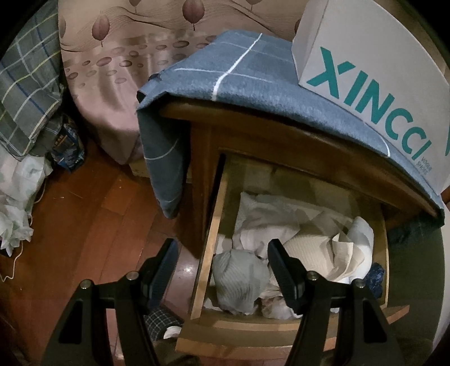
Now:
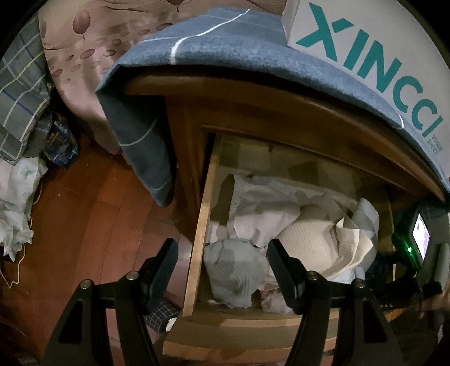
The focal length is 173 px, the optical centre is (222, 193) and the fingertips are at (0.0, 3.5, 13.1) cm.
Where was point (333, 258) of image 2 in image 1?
[329, 268]
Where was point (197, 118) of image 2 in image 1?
[216, 141]
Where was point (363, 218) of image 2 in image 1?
[358, 233]
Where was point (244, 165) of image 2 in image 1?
[249, 184]
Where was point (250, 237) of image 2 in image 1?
[255, 248]
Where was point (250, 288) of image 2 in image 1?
[253, 296]
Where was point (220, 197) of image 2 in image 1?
[227, 212]
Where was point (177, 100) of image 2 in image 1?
[203, 125]
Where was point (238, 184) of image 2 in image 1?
[244, 201]
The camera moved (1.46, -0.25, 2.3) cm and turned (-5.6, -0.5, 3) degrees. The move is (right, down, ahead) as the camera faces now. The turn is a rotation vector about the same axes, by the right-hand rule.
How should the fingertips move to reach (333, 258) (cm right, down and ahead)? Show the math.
Same point in image 1: (329, 268)
Lens distortion: too large to triangulate
Estimated depth: about 15.9 cm
Right of the camera: about 12.8 cm
Down from the camera: about 7.4 cm
From the fingertips = (right, down, depth) - fingertips = (12.8, 7.4, 15.9) - (0.0, 3.5, 13.1) = (12.8, 3.9, 2.8) cm
Between the fingers? no
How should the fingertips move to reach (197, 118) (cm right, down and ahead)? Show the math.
Same point in image 1: (216, 141)
Lens distortion: too large to triangulate
Estimated depth: about 14.2 cm
Right of the camera: about -2.2 cm
Down from the camera: about -6.6 cm
From the fingertips = (right, down, depth) - fingertips = (-2.2, -6.6, 14.2) - (0.0, 3.5, 13.1) = (-2.2, -10.1, 1.1) cm
Between the fingers? no
